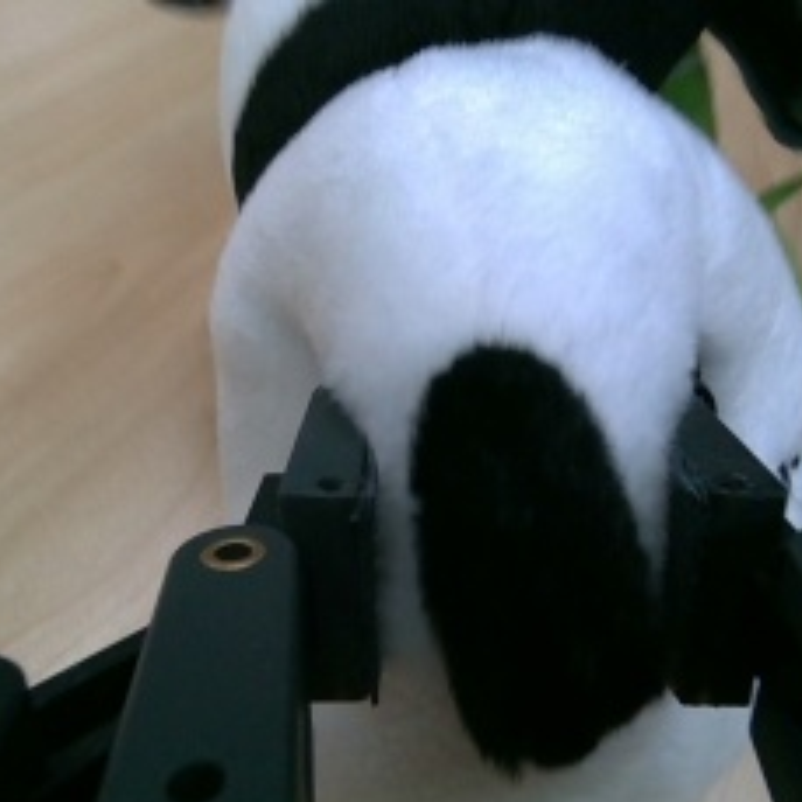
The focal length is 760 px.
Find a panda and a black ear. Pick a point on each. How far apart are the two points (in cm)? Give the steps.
Panda: at (506, 267), depth ≈ 9.0 cm
Black ear: at (537, 576), depth ≈ 8.3 cm
Gap across the image ≈ 3.5 cm
Depth gap = 9.0 - 8.3 = 0.7 cm
Total distance = √(gap across the image² + depth gap²) = √(3.5² + 0.7²) = 3.6 cm
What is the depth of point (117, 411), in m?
0.221
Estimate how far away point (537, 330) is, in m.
0.088
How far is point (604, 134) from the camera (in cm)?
9.8
